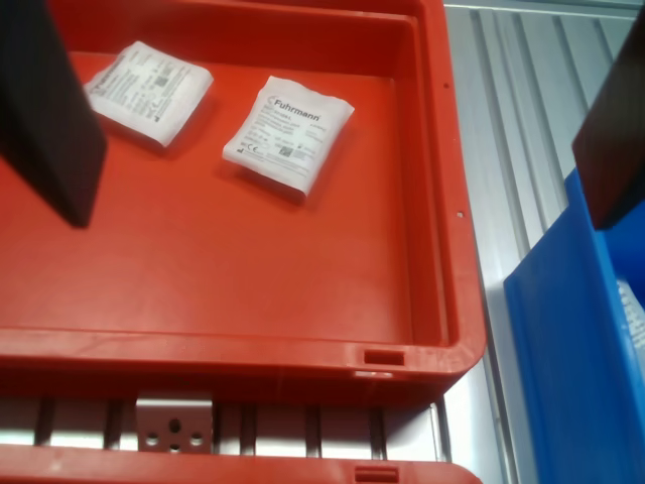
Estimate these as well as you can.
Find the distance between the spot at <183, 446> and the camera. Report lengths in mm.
Roughly 345 millimetres.
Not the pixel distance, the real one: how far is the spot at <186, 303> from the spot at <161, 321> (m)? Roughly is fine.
Roughly 0.02 metres.
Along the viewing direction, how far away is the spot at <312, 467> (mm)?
Roughly 289 millimetres.
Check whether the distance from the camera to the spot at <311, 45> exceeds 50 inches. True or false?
False.
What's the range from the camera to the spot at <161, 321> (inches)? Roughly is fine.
Roughly 16 inches.
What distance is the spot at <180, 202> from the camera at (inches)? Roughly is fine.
Roughly 17 inches.
